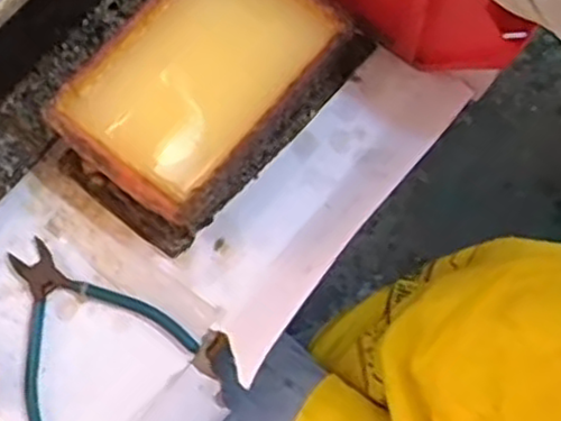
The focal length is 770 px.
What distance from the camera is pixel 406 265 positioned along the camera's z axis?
1.335 m

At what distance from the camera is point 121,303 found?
55.9 cm

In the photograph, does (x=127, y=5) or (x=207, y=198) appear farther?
(x=127, y=5)

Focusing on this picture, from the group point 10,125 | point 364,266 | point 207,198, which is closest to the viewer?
point 207,198

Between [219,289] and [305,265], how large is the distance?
0.218ft

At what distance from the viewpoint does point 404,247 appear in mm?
1343

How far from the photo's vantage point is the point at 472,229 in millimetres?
1358

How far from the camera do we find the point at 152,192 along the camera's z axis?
0.518 meters

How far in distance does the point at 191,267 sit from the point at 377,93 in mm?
199

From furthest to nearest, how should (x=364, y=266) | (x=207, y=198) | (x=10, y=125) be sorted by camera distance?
(x=364, y=266), (x=10, y=125), (x=207, y=198)

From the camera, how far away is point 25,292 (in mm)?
568

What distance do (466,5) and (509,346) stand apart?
229 millimetres

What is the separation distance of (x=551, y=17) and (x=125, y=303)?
0.343m

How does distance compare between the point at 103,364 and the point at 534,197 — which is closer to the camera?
the point at 103,364

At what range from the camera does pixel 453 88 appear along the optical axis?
595mm

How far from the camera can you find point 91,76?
1.798 ft

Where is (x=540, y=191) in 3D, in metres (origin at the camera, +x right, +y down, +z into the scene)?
(0.453, -0.033, 1.358)

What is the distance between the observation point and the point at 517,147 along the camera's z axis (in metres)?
1.366

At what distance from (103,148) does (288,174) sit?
0.471 ft

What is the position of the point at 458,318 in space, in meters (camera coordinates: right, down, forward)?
(0.125, 0.076, 0.549)

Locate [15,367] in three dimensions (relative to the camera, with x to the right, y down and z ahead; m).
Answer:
(-0.190, 0.112, 0.551)

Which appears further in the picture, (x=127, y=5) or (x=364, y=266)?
(x=364, y=266)

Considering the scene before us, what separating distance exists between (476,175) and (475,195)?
0.118 feet
